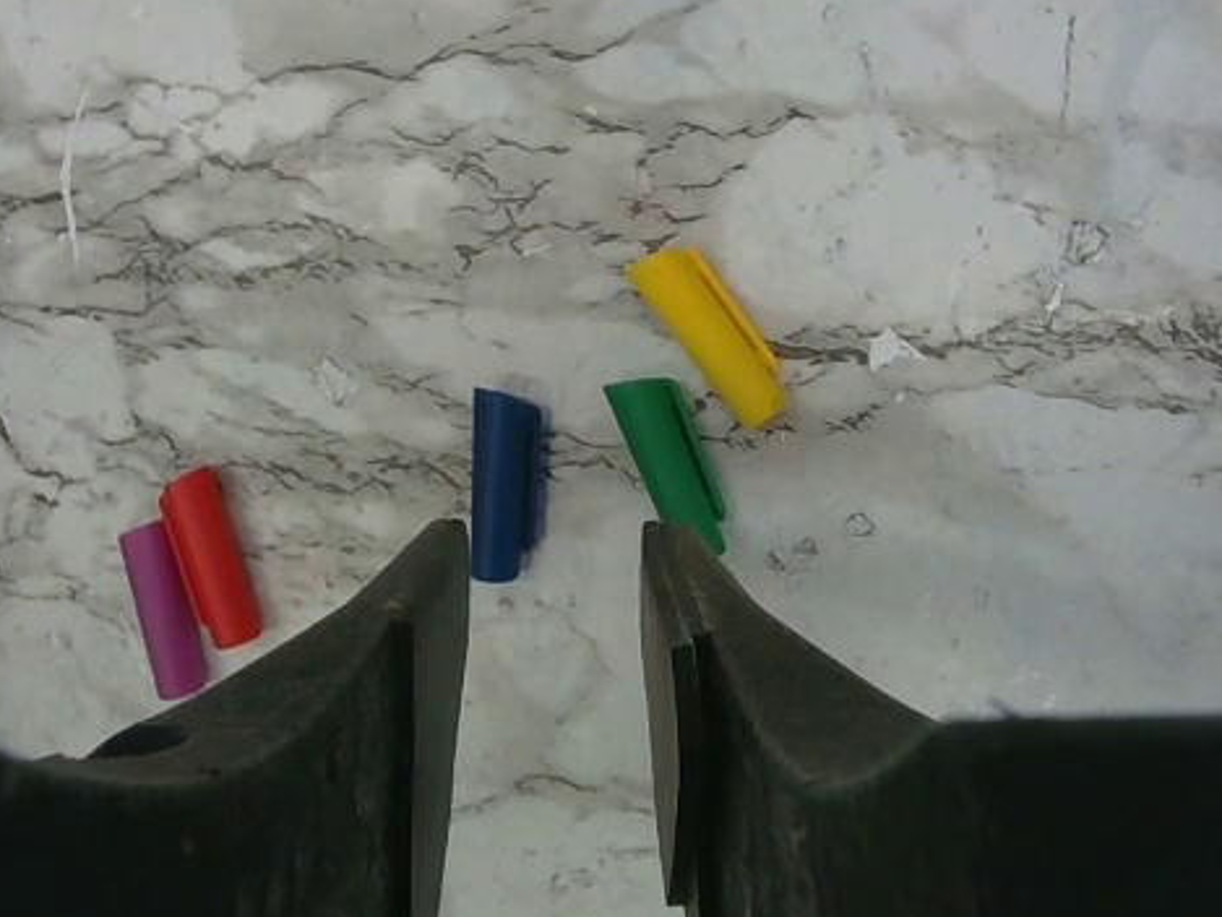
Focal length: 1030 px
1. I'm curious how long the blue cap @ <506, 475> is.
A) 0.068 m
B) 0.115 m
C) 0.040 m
C) 0.040 m
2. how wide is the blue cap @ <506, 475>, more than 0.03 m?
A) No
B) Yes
A) No
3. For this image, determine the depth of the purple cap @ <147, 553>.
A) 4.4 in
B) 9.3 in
B) 9.3 in
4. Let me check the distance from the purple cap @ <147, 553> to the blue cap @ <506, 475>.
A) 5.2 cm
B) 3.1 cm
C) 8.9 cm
C) 8.9 cm
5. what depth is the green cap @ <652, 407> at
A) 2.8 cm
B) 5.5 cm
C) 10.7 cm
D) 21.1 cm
D) 21.1 cm
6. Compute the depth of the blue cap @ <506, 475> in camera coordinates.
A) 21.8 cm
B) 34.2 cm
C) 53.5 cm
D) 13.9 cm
A) 21.8 cm
